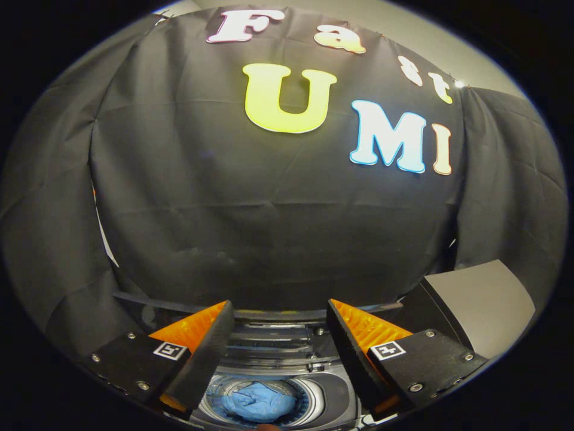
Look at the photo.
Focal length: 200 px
Checking: how far is the point at x=366, y=299 from my camera right now?
roughly 94.3 cm
The point at x=200, y=238 or the point at x=451, y=253, which one's closer?
the point at x=200, y=238
Distance of the point at x=272, y=257 from camera < 39 cm? Reply YES or NO.
NO
